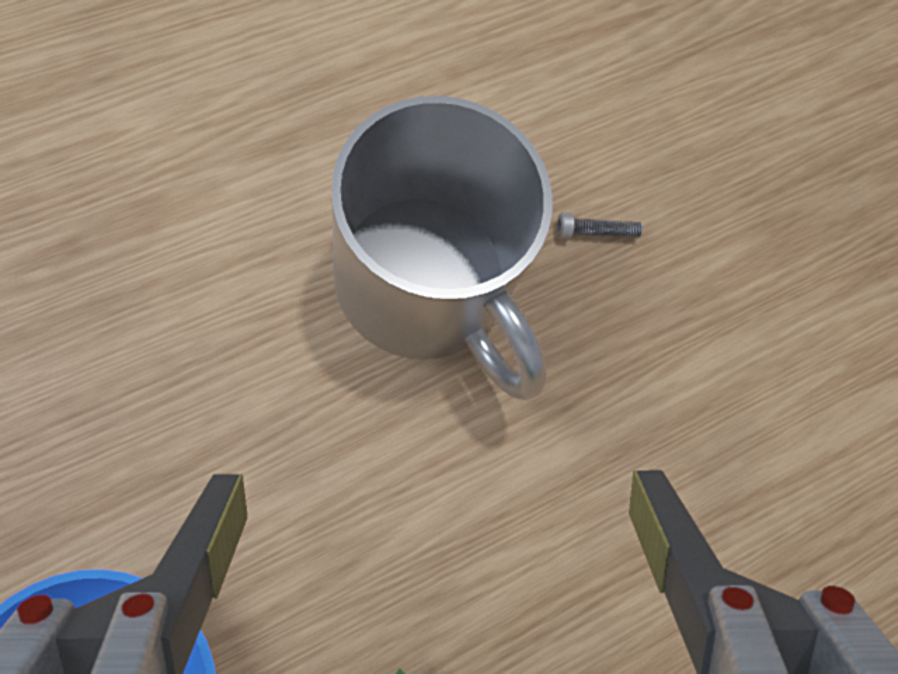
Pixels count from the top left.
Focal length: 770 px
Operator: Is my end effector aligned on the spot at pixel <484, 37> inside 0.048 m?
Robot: No.
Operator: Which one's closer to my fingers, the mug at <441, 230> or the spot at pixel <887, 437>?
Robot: The mug at <441, 230>.
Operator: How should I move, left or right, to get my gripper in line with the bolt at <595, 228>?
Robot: Right.
